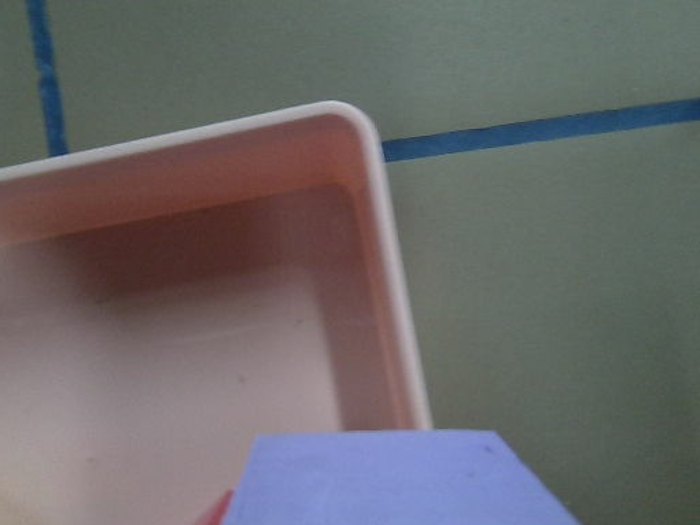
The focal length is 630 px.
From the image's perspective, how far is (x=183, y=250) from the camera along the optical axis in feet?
1.005

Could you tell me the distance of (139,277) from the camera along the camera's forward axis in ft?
1.007

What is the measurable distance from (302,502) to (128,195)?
0.186 metres

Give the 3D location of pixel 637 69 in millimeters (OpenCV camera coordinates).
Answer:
(133, -90, 302)

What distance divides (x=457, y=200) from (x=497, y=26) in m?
0.084

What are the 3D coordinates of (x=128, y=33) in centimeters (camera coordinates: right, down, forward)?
(-10.8, -11.2, 31.1)

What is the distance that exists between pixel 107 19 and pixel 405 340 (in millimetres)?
226

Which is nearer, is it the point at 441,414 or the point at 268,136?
the point at 268,136

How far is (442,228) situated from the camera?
30.5 cm

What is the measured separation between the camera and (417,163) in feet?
1.001

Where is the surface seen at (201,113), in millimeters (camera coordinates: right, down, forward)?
(-72, -73, 309)

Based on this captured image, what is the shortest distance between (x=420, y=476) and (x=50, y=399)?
0.831ft

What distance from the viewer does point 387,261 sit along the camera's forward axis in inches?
7.97

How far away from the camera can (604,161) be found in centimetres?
30.2

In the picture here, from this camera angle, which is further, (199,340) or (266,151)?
(199,340)

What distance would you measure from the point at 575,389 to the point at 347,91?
179 mm

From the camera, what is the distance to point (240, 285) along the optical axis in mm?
305

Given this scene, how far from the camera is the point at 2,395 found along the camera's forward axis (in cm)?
30.9

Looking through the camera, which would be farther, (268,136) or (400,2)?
(400,2)

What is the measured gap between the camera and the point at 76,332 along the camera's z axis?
1.009ft

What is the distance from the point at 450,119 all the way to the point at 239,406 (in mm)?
171
